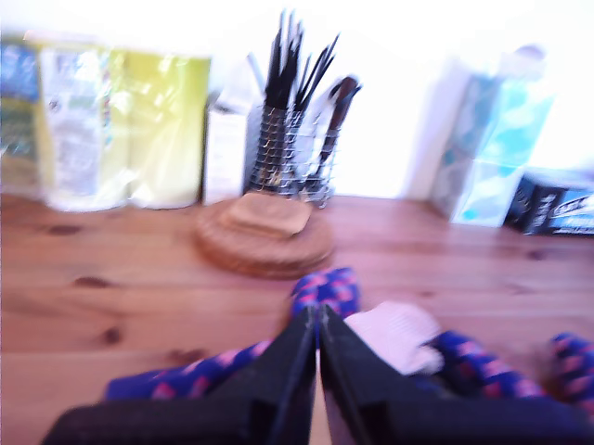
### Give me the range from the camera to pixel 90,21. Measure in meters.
Approx. 0.60 meters

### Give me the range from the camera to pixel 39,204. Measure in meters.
Approx. 0.58 meters

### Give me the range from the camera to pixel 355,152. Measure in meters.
Approx. 0.79 meters

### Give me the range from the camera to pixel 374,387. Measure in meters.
Approx. 0.08 meters

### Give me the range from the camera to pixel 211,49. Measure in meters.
Approx. 0.66 meters

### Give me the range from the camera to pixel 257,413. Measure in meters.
Approx. 0.06 meters

